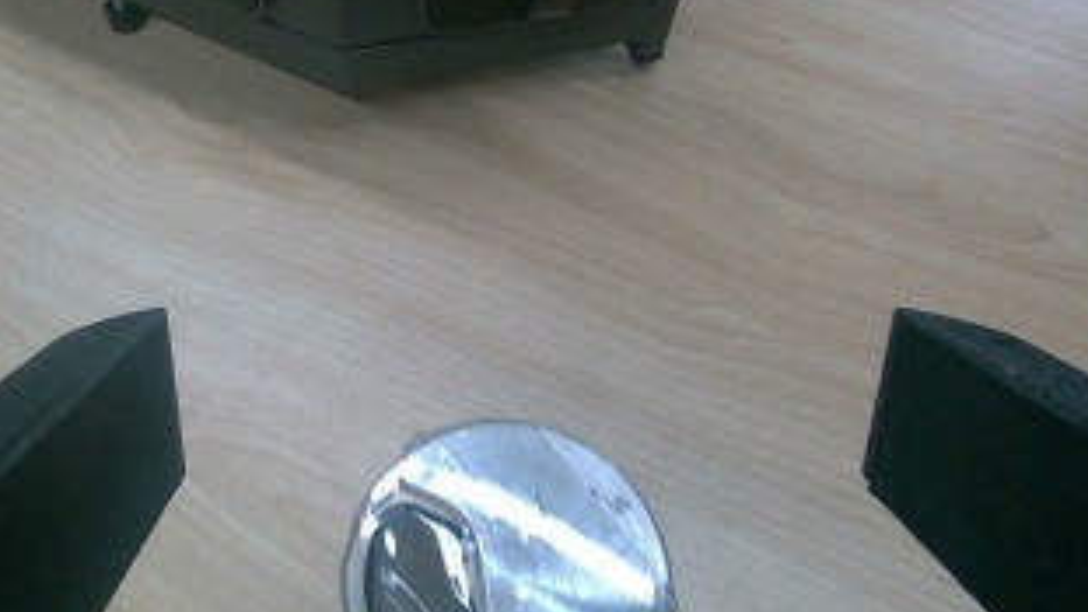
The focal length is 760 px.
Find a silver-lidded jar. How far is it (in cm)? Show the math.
Pixel: (509, 564)
Endpoints: (344, 563), (666, 563)
Apparent span = 666 − 344 = 322 px
True span ≈ 5.1 cm
Depth = focal length × true span ÷ apparent span = 760 × 5.1 ÷ 322 = 12.0 cm
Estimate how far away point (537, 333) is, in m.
0.258
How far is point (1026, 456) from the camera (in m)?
0.072
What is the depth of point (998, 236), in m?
0.282
